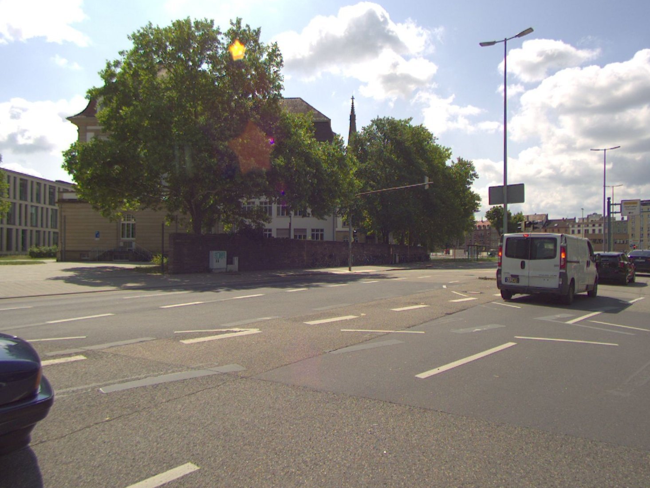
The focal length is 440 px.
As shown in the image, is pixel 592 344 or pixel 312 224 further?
pixel 312 224

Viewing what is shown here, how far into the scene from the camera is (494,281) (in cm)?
1317

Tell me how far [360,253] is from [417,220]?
2606cm

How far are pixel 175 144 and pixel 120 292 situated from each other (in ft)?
35.8

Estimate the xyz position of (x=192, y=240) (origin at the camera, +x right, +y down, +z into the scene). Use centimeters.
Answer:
(-815, -20, 2626)

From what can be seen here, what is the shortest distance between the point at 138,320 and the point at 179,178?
19399 mm

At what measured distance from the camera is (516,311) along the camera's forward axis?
1036cm

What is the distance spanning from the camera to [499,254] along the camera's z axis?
13.1 metres

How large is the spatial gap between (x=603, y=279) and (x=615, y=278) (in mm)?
640

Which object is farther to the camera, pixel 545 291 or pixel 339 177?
pixel 339 177

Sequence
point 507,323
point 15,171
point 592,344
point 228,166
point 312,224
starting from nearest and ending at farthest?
point 592,344
point 507,323
point 228,166
point 312,224
point 15,171

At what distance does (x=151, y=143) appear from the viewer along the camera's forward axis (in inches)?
900

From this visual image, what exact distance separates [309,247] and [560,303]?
26.2 m

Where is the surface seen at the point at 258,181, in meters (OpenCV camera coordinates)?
(-3.55, -3.16, 23.02)

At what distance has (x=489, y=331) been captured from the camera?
781 centimetres

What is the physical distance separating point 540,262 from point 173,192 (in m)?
23.8

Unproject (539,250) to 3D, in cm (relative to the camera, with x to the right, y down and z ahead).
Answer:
(702, 21, 1495)

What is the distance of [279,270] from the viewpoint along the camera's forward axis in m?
29.0

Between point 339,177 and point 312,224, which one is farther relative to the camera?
point 312,224

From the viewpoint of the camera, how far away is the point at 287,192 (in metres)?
25.1

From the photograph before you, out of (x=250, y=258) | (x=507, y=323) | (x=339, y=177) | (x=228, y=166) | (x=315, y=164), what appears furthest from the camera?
(x=339, y=177)

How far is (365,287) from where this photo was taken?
16.1 meters

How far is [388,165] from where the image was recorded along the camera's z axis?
49650 mm
